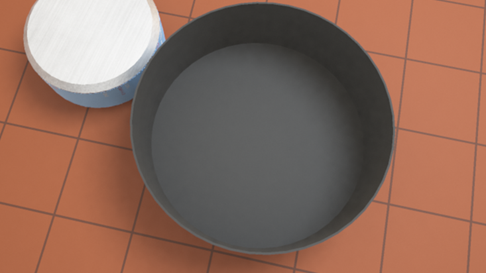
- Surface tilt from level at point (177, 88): 0°
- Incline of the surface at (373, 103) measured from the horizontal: 86°
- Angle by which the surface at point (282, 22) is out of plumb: 5°
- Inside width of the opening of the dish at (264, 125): 6 in
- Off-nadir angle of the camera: 16°
